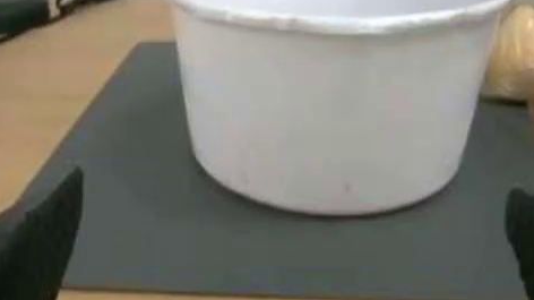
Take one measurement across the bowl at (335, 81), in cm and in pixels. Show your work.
Actual size ≈ 18.2 cm
Endpoints: (180, 81), (483, 81)
Apparent size = 483 - 180 = 303 px
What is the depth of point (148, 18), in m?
0.734
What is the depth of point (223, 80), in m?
0.305
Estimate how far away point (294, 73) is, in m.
0.281
